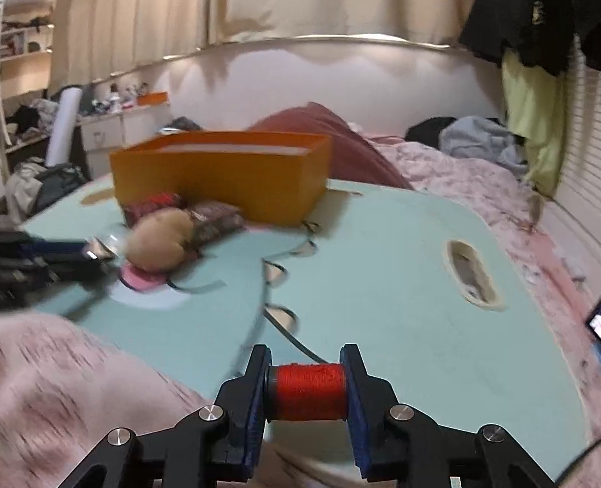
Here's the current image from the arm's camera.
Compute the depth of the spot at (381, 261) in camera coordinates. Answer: It's roughly 23.5 centimetres from the lens.
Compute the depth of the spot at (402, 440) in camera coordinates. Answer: It's roughly 6.5 centimetres from the lens.
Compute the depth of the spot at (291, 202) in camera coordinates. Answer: It's roughly 27.0 centimetres from the lens.
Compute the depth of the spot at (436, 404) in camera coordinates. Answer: It's roughly 12.0 centimetres from the lens.
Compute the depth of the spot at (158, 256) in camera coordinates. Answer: It's roughly 19.8 centimetres from the lens.
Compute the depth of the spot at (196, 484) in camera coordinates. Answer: It's roughly 4.9 centimetres from the lens.
